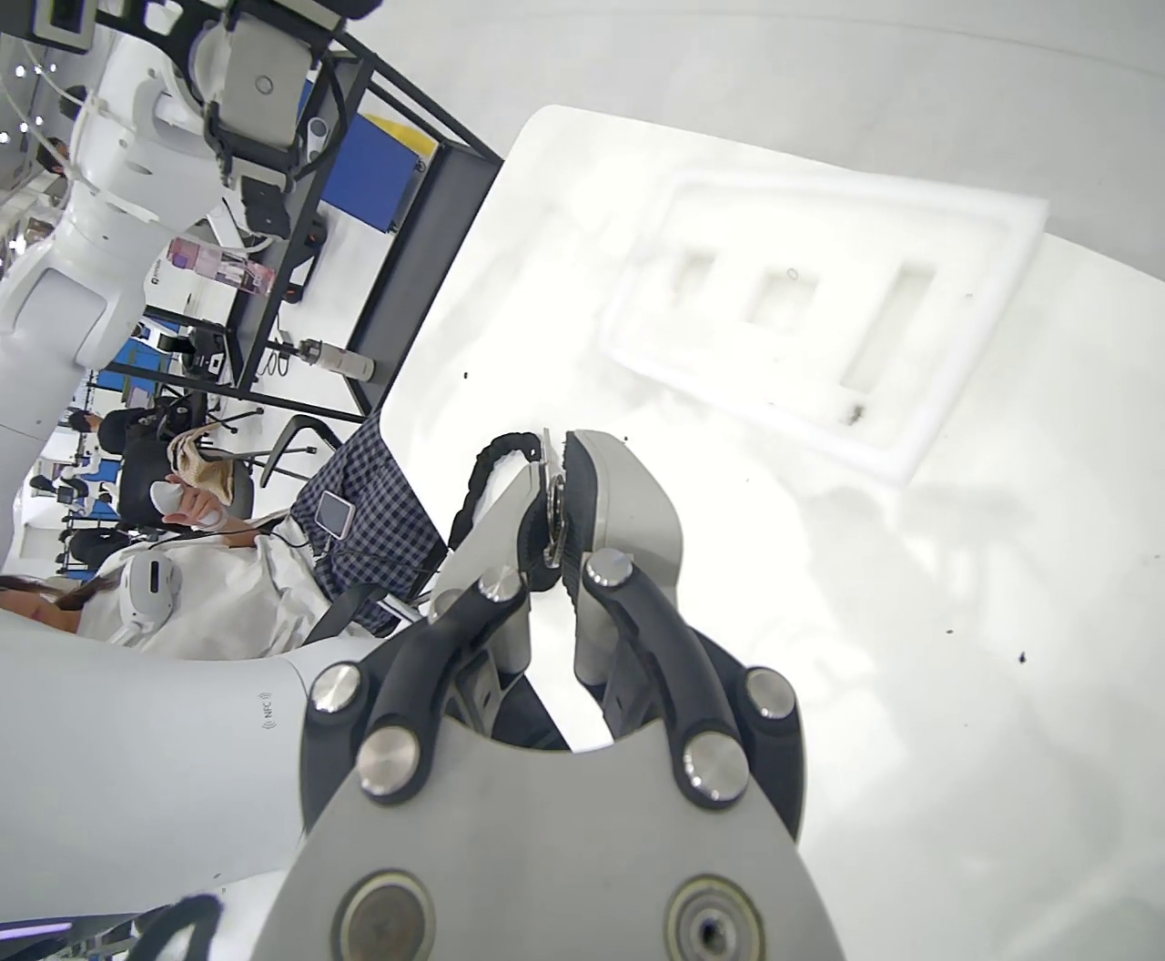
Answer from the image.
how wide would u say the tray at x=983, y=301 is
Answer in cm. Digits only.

21.0

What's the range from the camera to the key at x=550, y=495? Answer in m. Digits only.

0.117

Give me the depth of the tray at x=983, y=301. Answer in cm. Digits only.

26.7

